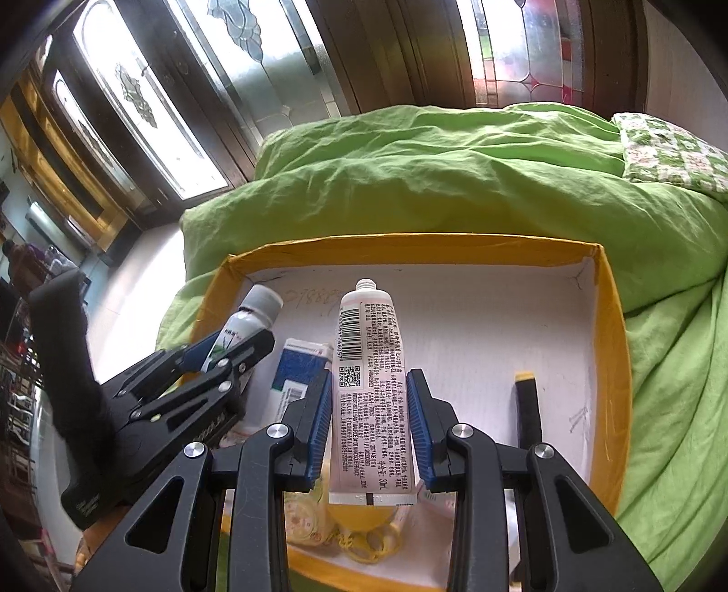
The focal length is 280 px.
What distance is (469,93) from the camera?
23.94 inches

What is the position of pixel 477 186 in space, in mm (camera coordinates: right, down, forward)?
(81, -88, 179)

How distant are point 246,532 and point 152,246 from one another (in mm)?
2286

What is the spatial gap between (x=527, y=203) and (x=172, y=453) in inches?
9.93

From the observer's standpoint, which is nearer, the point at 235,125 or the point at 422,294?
the point at 422,294

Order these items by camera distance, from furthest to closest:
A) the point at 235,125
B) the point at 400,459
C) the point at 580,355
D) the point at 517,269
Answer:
1. the point at 235,125
2. the point at 517,269
3. the point at 580,355
4. the point at 400,459

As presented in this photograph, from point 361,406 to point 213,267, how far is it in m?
0.26

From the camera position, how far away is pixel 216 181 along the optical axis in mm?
1242

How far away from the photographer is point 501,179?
0.558 ft

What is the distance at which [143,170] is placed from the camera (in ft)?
3.94

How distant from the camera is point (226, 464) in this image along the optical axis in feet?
0.21

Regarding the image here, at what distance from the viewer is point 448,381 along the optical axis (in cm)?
17.3

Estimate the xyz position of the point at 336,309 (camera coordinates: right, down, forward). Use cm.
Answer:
(-2.4, 0.1, 22.3)

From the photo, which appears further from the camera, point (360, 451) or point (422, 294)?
point (422, 294)

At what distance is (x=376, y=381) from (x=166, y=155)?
1.75 meters

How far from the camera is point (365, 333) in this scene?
0.12m

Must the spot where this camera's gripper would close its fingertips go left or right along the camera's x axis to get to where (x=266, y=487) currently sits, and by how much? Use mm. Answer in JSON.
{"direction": "left", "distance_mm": 25}

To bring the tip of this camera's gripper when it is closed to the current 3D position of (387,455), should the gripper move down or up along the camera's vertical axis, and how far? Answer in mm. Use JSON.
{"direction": "down", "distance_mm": 22}

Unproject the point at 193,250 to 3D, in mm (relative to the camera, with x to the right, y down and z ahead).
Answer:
(-213, -71, 293)

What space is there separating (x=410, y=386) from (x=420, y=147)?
0.957 ft

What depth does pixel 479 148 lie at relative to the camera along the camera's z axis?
0.785 ft

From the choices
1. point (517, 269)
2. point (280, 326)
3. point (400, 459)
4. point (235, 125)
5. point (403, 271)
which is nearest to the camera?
point (400, 459)

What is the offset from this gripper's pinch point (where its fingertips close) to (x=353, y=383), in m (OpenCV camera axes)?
(-0.006, -0.005, -0.015)

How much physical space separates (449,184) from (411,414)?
166mm

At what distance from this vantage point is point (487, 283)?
0.617 ft

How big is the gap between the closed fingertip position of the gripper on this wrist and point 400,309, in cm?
8.7
